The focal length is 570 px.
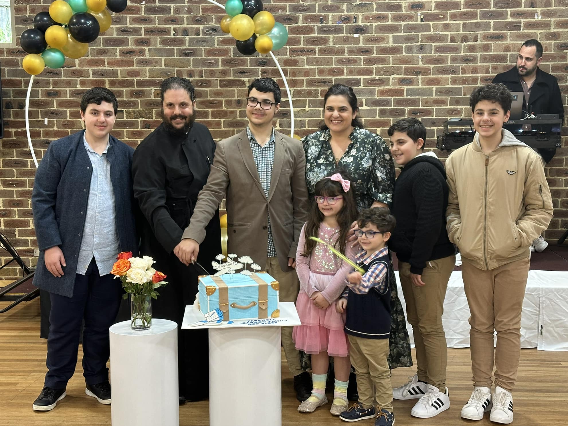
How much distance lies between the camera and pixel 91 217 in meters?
2.88

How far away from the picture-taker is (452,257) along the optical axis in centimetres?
289

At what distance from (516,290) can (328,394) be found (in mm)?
1112

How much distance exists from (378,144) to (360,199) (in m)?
0.29

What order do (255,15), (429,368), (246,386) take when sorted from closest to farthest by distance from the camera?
(246,386) < (429,368) < (255,15)

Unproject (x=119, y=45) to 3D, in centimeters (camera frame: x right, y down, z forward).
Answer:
(-151, -153, 527)

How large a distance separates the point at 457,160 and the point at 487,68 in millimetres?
2777

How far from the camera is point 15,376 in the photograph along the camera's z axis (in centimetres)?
337

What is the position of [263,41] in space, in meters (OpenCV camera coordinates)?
(-0.15, -1.32, 4.43)

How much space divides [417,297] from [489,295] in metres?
0.35

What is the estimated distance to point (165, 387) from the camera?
2454 millimetres

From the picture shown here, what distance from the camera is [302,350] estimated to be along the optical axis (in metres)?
2.89

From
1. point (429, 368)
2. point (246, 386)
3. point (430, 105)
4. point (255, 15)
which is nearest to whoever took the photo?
point (246, 386)

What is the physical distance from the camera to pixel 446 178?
2897mm

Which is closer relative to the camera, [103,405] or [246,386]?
[246,386]

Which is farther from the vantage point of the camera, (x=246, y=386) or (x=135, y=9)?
(x=135, y=9)

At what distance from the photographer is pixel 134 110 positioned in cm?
534

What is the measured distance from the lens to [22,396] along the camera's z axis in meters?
3.08

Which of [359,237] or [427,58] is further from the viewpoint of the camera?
[427,58]

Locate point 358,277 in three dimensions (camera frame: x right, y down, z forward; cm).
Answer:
(34, 29, 264)

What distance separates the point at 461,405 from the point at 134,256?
1869 mm

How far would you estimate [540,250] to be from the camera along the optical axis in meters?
4.77

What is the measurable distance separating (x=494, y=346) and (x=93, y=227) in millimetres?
2229
